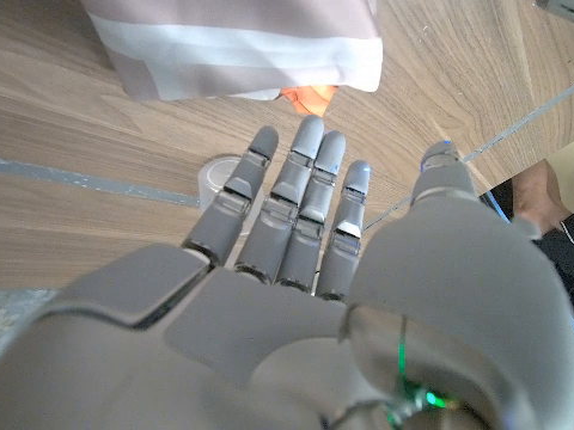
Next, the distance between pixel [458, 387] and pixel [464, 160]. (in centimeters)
49.3 cm
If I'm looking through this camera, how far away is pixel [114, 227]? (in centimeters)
35.3 cm
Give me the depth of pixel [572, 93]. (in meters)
0.351 m
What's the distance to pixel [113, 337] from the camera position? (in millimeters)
54 mm
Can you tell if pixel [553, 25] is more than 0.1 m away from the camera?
yes
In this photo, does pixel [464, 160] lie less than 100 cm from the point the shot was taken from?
yes
